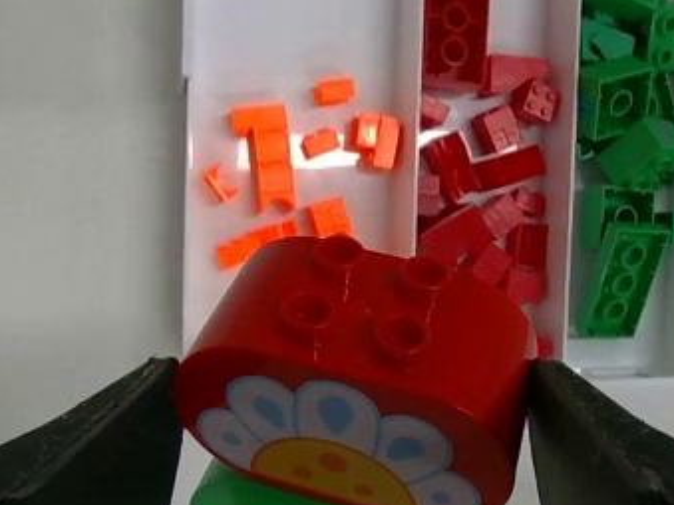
In the actual world, the spot at column 523, row 245 is how far from the spot at column 667, row 138?
A: 0.087 m B: 0.041 m
A
How far away from the viewer does the spot at column 667, row 138 sit?
A: 0.375 m B: 0.037 m C: 0.080 m D: 0.173 m
A
Estimate depth: the spot at column 382, row 102.
A: 0.613 m B: 0.985 m C: 0.382 m
C
what is distance of the spot at column 523, row 245 to the camera
A: 0.231 m B: 0.390 m
B
